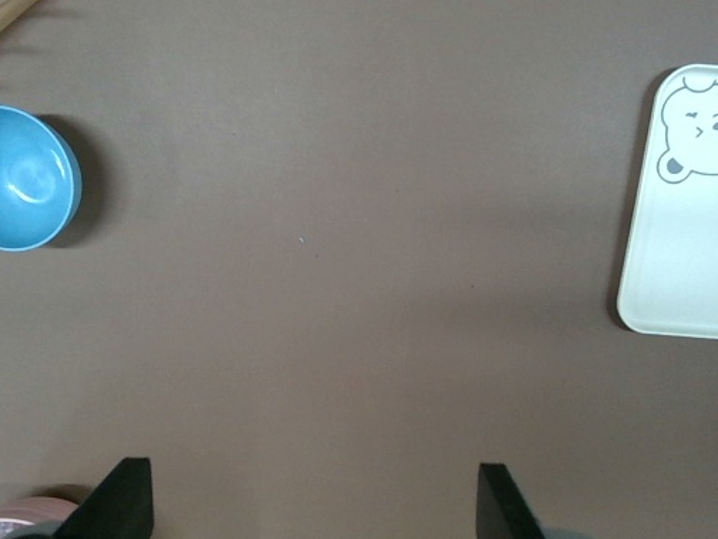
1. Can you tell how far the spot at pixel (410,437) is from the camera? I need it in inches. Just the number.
24.2
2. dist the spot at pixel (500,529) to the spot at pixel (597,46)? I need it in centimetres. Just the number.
53.1
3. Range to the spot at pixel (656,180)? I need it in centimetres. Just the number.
55.4
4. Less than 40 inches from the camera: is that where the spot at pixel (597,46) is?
yep
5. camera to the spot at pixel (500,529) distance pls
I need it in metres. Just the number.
0.124
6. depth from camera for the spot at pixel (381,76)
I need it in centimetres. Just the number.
54.4
